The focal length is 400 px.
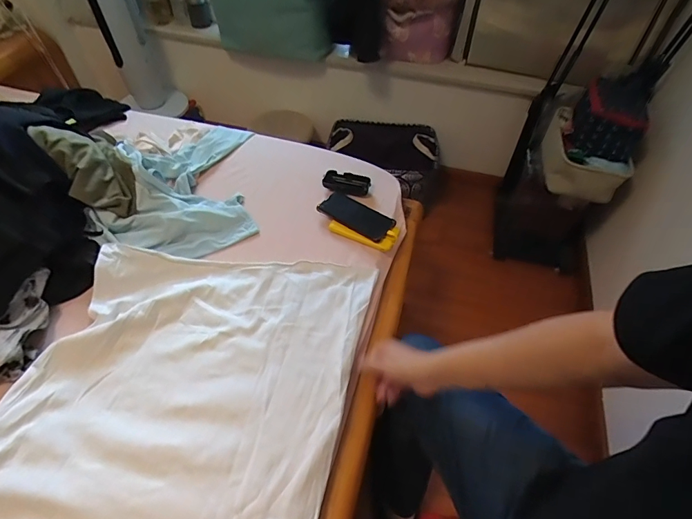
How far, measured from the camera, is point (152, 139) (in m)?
0.924

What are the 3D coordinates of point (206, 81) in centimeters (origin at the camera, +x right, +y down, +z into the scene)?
(-60.2, -76.9, 171.5)

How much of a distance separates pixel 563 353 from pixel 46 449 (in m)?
0.705

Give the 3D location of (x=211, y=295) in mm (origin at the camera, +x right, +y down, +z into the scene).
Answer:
(-251, 67, 742)

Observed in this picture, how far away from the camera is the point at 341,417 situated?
0.606 m

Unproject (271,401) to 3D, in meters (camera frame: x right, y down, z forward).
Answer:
(-0.116, 0.219, 0.613)

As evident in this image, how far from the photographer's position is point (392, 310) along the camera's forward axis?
2.500 ft

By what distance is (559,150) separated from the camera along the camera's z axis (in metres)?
1.141

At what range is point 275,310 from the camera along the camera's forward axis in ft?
2.335

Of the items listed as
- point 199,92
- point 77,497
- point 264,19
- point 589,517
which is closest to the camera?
point 589,517

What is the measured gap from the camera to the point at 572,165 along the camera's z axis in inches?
43.17

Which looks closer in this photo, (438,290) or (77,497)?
(77,497)

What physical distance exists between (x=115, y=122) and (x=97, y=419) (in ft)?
2.624

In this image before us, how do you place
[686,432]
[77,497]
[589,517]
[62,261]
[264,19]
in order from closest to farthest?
[686,432]
[589,517]
[77,497]
[62,261]
[264,19]

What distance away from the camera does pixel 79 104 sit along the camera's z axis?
40.93 inches

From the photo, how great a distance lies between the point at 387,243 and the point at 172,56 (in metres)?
1.409

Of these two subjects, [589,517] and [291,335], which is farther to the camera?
[291,335]

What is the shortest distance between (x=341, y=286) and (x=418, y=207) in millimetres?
351

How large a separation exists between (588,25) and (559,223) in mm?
563

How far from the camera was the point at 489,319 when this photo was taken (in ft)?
4.406

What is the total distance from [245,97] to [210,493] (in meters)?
1.604

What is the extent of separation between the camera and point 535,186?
4.170 feet

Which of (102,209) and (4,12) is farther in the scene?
(4,12)
